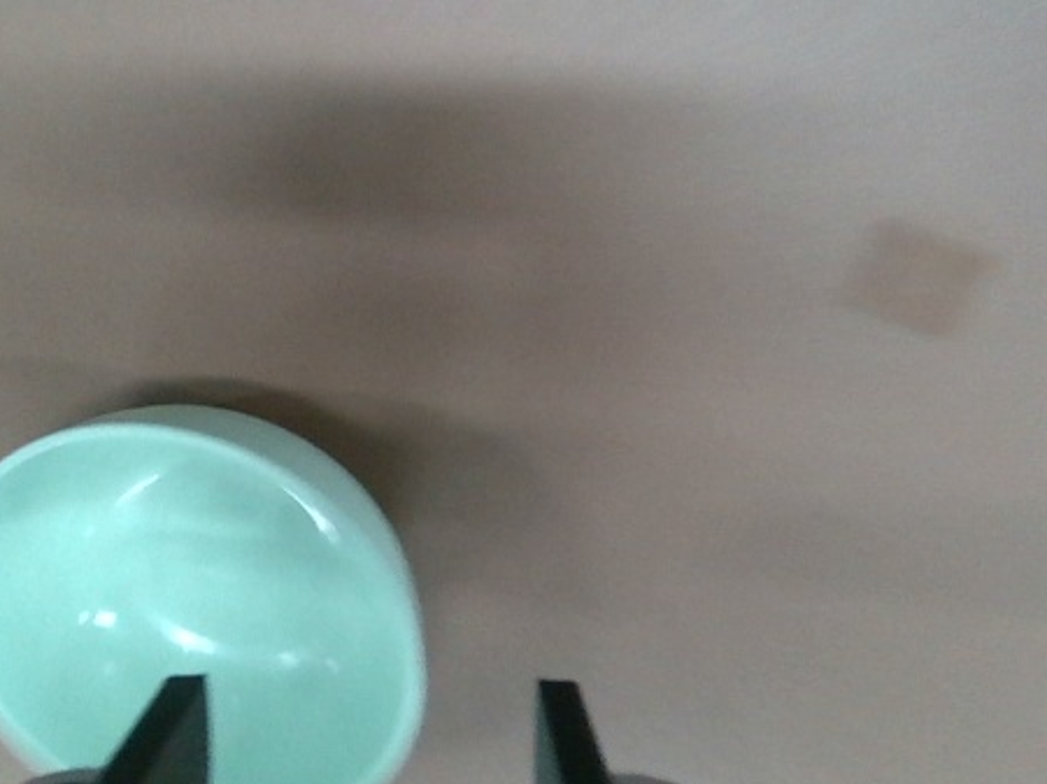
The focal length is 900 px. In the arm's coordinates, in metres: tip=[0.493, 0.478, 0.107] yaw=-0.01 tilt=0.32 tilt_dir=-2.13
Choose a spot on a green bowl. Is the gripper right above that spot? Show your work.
Green bowl: at (147, 543)
Going straight down, the gripper lands at: (457, 460)
Error right in the picture ≈ -0.096 m
Error up in the picture ≈ -0.029 m
Picture right, in the arm's axes = (cos(yaw), sin(yaw)) = (cos(-0.01), sin(-0.01)) = (1.000, -0.010)
Picture up, in the arm's axes = (-sin(yaw), cos(yaw)) = (0.010, 1.000)
Move = error right · picture right + error up · picture up = -0.096 · (1.000, -0.010) + (-0.029) · (0.010, 1.000) = (-0.096, -0.028) m
New position = tip + move = (0.493, 0.478) + (-0.096, -0.028) = (0.397, 0.450) m
Length of the move = √((-0.096)² + (-0.028)²) = 0.100 m
Lined up (within 0.02 m)? 0.100 ≥ 0.02, so no
